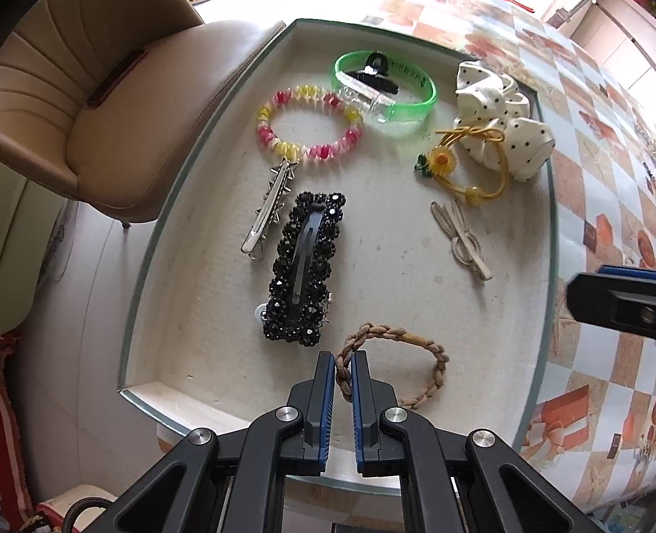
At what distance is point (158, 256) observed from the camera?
0.13m

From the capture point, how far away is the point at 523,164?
13.5 centimetres

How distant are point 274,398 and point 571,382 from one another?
0.687 feet

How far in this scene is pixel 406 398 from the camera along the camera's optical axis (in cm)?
13.5

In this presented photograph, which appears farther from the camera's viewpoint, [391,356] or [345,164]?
[345,164]

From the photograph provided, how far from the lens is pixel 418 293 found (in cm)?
14.7

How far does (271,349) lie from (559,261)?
207 millimetres

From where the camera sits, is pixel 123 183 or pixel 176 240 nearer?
pixel 176 240

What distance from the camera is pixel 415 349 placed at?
14.0 centimetres

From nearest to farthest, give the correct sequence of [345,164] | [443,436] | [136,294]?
[443,436], [136,294], [345,164]

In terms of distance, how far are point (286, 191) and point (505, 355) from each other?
0.537ft

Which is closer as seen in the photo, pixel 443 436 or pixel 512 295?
pixel 443 436

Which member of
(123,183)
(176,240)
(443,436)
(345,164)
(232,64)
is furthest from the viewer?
(232,64)

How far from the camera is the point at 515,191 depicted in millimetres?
162

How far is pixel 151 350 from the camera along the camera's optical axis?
0.13 meters

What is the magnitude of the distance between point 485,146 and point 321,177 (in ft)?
0.35

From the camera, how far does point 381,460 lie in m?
0.06

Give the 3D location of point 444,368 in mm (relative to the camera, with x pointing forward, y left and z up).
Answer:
(136, -63, -55)

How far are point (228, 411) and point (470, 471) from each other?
12.8cm

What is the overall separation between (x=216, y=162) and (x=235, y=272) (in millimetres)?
69

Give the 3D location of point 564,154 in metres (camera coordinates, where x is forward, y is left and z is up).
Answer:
(0.178, -0.219, 0.113)

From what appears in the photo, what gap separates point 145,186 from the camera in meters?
0.32

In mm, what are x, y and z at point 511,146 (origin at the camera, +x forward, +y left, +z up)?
(134, -111, 77)
